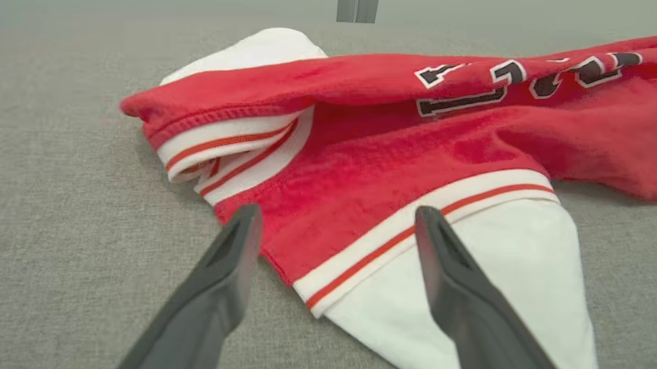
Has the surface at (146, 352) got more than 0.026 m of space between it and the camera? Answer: yes
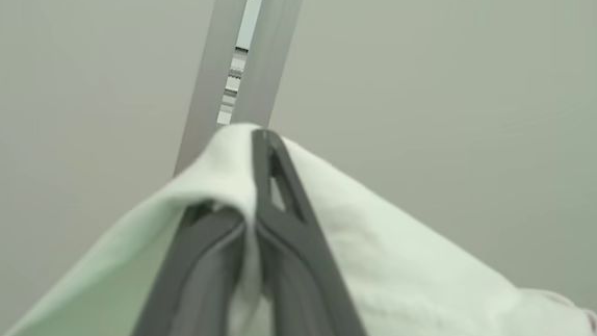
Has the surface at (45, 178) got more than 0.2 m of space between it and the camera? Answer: yes
